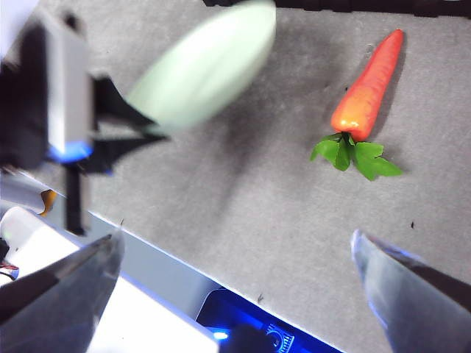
<question>Per the end effector's camera, does it need to go up or down to point at the carrot at 366,91?</question>
<answer>Up.</answer>
<question>Am I to the right of the carrot at 366,91, meaning I should slide left? (yes/no)</question>
<answer>No.</answer>
<question>The carrot at 366,91: still ahead of the fingertips after they advance 13 centimeters in the direction they face? (yes/no)</question>
<answer>Yes.</answer>
